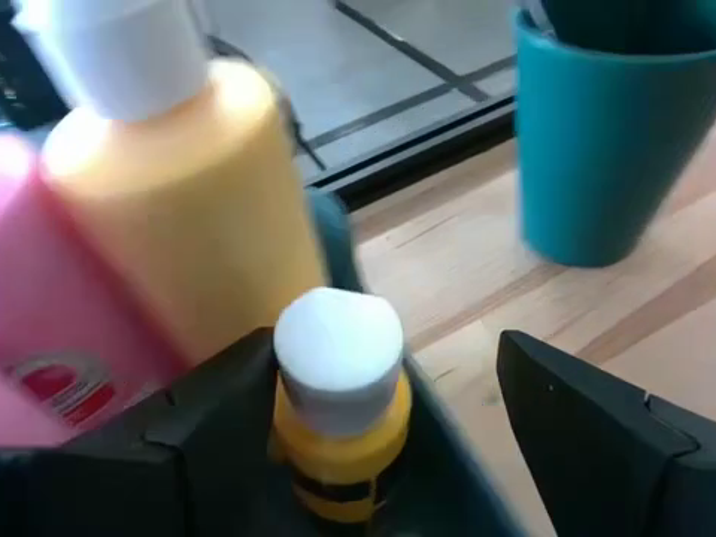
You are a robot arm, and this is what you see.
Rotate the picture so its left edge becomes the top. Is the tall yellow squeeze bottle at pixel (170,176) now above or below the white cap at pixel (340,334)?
above
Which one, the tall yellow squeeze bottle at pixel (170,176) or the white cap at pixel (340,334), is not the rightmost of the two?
the tall yellow squeeze bottle
